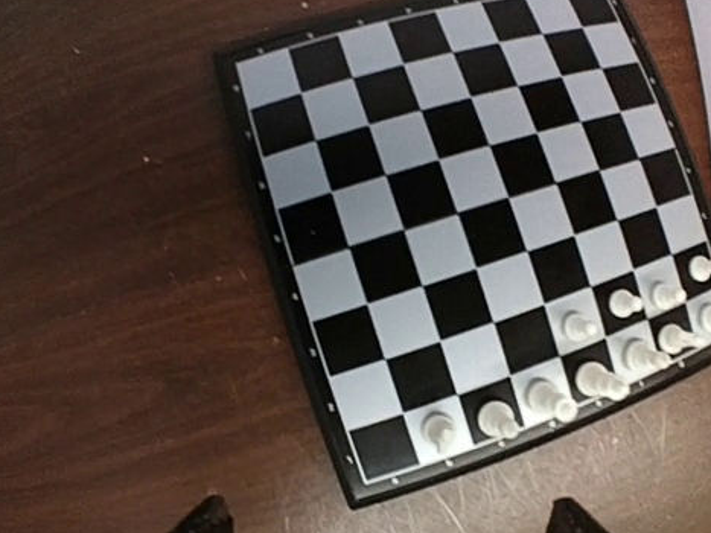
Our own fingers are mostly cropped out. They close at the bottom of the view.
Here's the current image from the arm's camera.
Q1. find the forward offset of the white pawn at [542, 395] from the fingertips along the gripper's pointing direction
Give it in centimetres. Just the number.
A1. 14.8

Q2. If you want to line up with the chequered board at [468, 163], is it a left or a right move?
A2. right

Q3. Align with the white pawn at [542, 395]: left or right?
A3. right

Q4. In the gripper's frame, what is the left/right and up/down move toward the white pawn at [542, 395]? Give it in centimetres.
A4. right 8.3 and down 8.8

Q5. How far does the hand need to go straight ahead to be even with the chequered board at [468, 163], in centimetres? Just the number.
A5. 22.2

